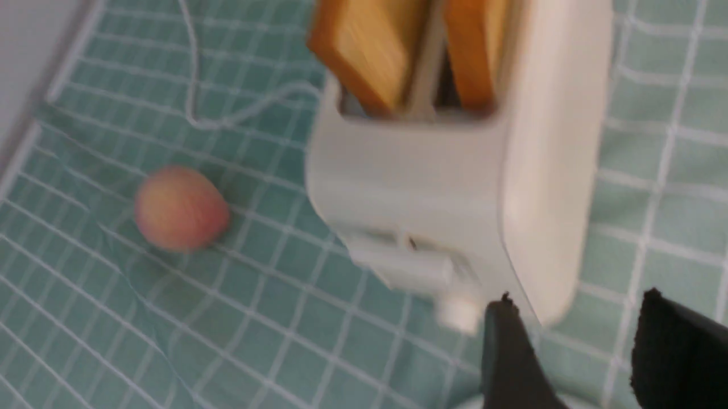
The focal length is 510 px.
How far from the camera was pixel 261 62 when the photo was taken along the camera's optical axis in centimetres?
60.3

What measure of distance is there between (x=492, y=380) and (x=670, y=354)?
35 mm

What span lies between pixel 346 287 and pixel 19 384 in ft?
1.421

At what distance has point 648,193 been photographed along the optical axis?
14.25 inches

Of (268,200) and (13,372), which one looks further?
(13,372)

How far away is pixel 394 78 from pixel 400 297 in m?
0.198

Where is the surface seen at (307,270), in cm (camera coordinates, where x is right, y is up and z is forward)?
(-6.2, -5.2, 46.9)

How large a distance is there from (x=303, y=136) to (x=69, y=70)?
1.736 ft

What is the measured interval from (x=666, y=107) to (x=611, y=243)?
111 mm

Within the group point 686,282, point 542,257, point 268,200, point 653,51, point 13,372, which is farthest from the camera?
point 13,372

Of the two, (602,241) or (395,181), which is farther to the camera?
(602,241)

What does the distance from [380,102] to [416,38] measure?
4.4cm

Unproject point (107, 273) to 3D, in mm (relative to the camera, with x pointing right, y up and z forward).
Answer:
(-307, -69, 595)

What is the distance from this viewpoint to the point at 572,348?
0.343 m

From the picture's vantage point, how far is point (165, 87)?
677 millimetres

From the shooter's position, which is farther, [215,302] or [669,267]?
[215,302]

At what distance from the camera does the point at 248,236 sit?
0.519m

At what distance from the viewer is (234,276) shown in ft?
1.666

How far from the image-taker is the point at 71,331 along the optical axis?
1.928ft

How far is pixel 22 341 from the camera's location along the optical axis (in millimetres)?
620

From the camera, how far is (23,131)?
2.716ft

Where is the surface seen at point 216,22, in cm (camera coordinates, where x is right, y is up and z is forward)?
(-20.6, 24.9, 67.4)

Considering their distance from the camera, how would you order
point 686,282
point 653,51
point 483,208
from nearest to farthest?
point 483,208 → point 686,282 → point 653,51
